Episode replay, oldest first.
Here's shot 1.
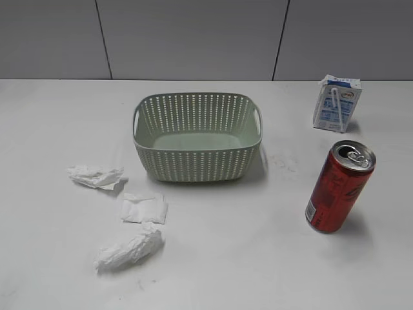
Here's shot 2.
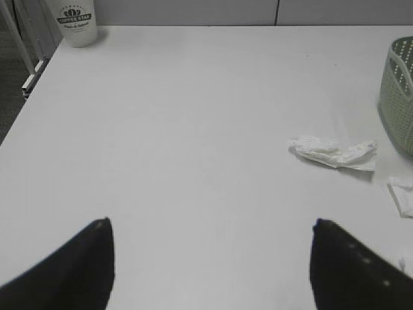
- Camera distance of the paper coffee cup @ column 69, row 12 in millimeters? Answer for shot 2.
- 583 millimeters
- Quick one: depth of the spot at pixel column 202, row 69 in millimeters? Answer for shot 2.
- 591 millimeters
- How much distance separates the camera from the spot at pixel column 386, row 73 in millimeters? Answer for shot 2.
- 468 millimeters
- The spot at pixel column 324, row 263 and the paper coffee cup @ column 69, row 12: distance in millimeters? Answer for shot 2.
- 597 millimeters
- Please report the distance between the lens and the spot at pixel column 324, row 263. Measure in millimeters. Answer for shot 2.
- 107 millimeters
